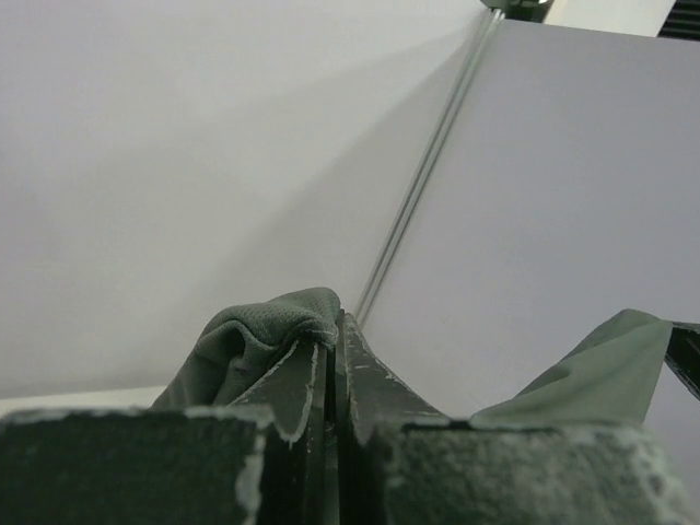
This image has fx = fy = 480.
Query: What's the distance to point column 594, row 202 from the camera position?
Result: 877mm.
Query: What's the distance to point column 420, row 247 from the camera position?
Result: 1143mm.
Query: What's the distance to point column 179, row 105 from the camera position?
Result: 706mm.
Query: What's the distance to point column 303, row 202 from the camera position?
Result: 947mm.
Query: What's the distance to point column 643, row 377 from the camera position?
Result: 386mm.
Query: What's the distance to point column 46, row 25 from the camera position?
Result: 561mm.
